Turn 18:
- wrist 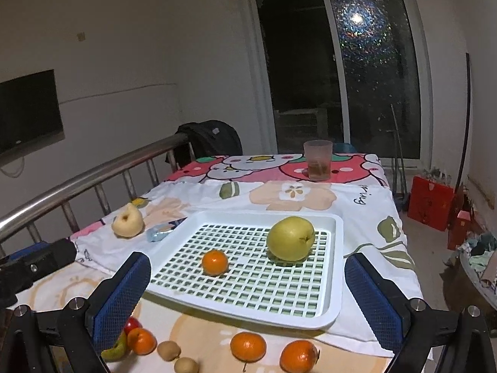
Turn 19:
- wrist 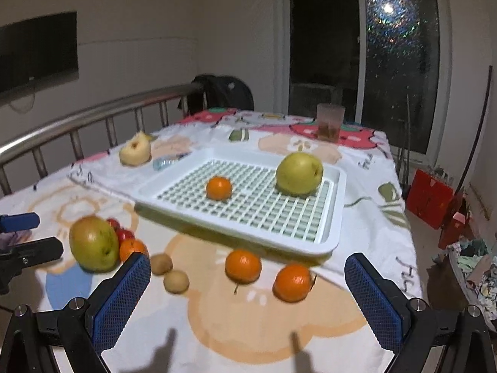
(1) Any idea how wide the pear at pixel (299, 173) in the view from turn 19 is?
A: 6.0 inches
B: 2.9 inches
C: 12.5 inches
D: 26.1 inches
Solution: B: 2.9 inches
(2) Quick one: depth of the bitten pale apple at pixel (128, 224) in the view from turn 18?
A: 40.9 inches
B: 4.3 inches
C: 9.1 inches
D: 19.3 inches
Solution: D: 19.3 inches
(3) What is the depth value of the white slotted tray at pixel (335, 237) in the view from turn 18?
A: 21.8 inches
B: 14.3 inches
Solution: B: 14.3 inches
